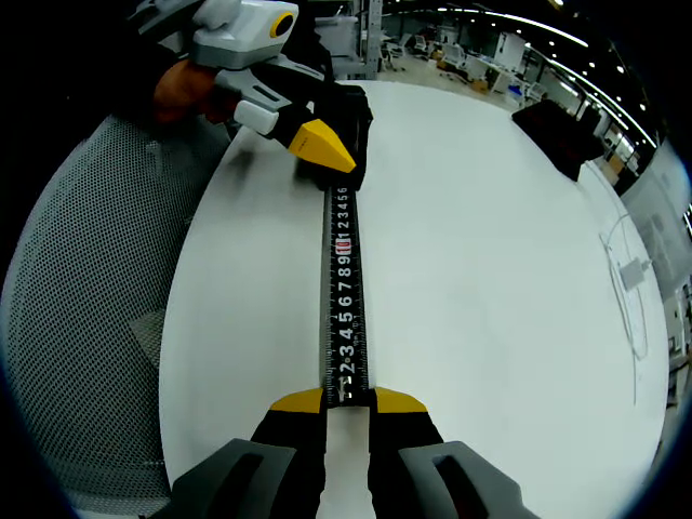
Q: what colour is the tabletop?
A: the tabletop is white.
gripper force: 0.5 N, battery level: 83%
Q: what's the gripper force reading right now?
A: the gripper force is 0.5 N.
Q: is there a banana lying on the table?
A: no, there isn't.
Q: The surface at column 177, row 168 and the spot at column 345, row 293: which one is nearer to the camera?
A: The spot at column 345, row 293.
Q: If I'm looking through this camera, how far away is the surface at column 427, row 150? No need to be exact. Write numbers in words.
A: Twenty-three centimetres.
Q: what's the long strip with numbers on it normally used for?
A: it's normally used for measuring lengths.
